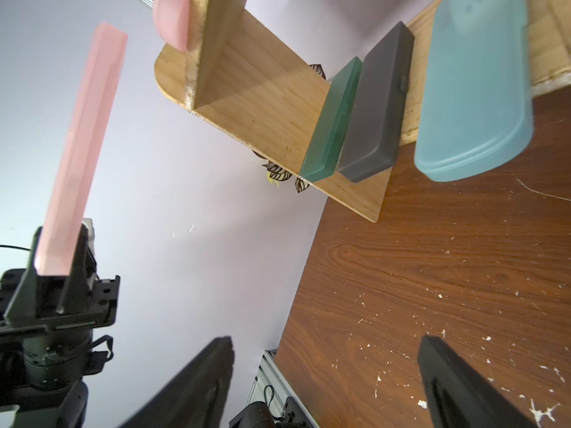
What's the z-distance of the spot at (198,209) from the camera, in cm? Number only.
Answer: 70.2
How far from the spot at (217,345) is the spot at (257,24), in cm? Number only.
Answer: 50.6
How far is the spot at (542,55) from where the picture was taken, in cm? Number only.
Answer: 13.9
